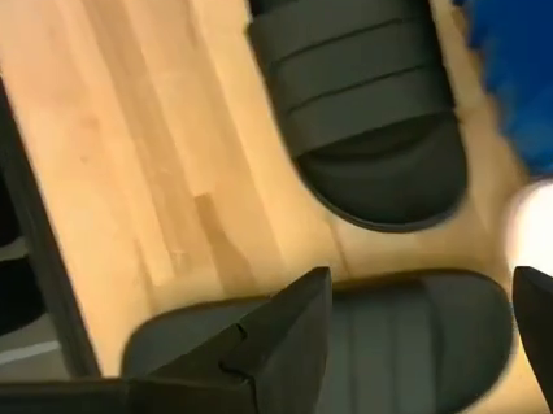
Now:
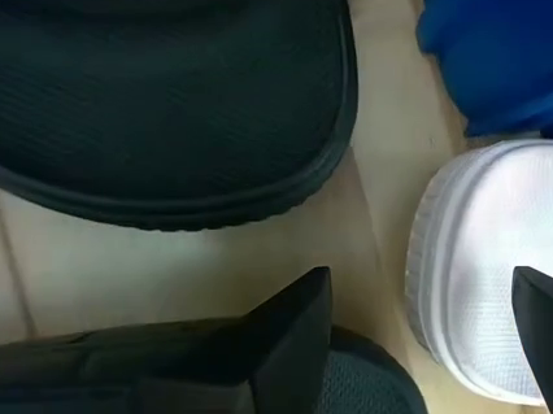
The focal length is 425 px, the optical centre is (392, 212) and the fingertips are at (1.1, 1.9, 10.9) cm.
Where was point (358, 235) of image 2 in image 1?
[475, 228]
